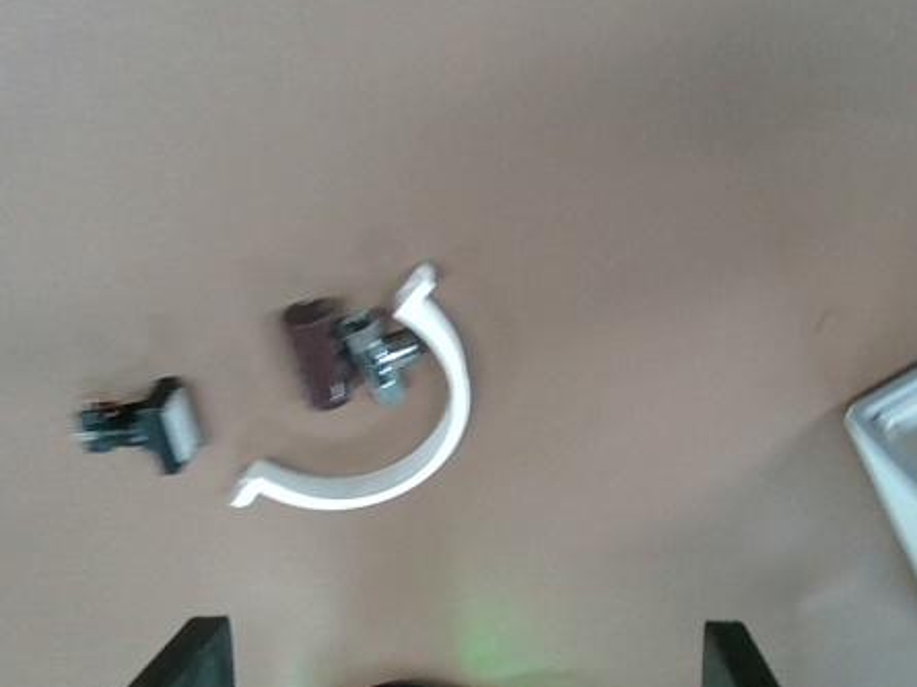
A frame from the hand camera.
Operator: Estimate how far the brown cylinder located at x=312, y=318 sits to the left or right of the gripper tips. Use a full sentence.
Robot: Measured left/right from the fingertips, the brown cylinder located at x=312, y=318 sits 107 millimetres to the left.
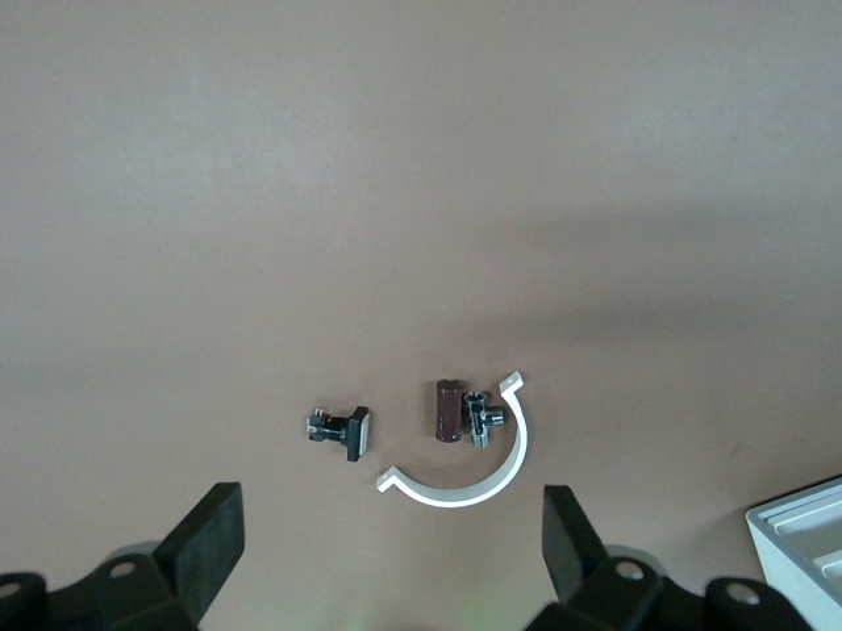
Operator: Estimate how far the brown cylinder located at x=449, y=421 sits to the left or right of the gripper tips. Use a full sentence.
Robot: Measured left/right from the fingertips, the brown cylinder located at x=449, y=421 sits 35 millimetres to the right.
